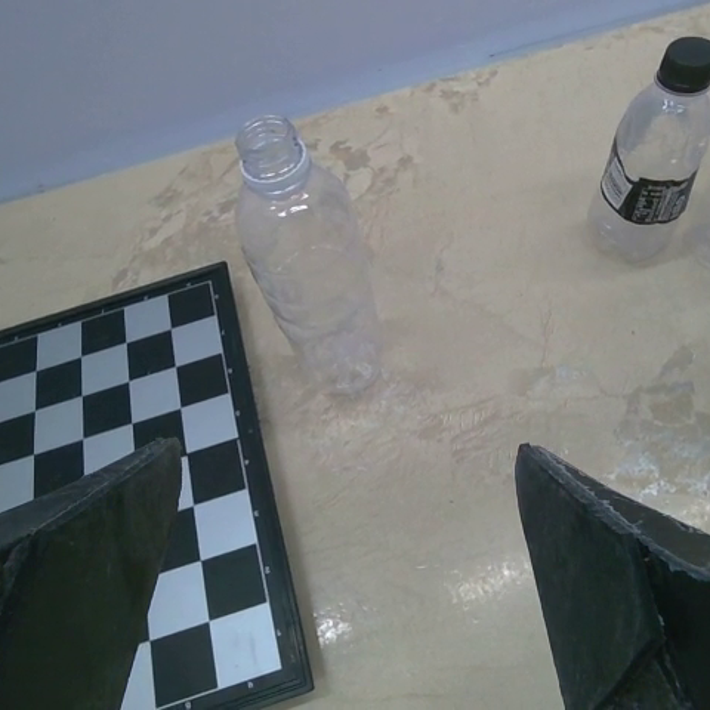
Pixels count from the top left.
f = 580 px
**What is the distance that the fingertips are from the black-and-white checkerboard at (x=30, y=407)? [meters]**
roughly 0.364 metres

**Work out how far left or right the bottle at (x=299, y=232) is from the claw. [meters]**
left 0.029 metres

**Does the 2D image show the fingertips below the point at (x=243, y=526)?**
no

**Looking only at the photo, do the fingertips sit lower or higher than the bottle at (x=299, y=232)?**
lower

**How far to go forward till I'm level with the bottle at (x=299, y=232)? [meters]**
roughly 0.152 metres

